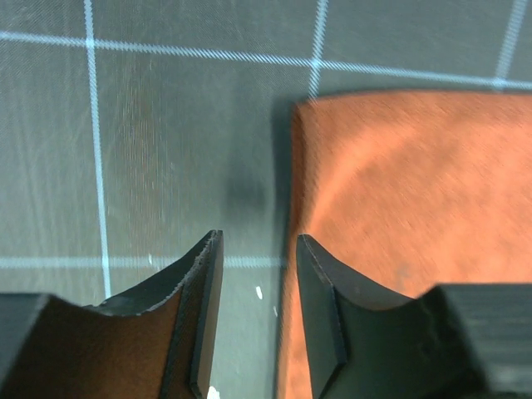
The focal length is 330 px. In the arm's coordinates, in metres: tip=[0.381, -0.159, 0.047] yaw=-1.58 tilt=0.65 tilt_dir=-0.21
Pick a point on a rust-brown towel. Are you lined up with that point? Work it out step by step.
Rust-brown towel: pixel (412, 180)
Going straight down, the gripper lands at: (251, 220)
Gap right in the image: about 0.093 m
Gap up in the image: about 0.020 m
Image right, in the arm's axes = (cos(yaw), sin(yaw)) = (cos(-1.58), sin(-1.58)) = (-0.009, -1.000)
Image up, in the arm's axes = (-sin(yaw), cos(yaw)) = (1.000, -0.009)
Move = gap right * image right + gap up * image up = 0.093 * (-0.009, -1.000) + 0.020 * (1.000, -0.009) = (0.019, -0.093) m
Goal = tip + move = (0.381, -0.159) + (0.019, -0.093) = (0.400, -0.252) m
Length of the move = sqrt(0.019^2 + (-0.093)^2) = 0.095 m
Lined up (within 0.02 m)? 0.095 >= 0.02, so no
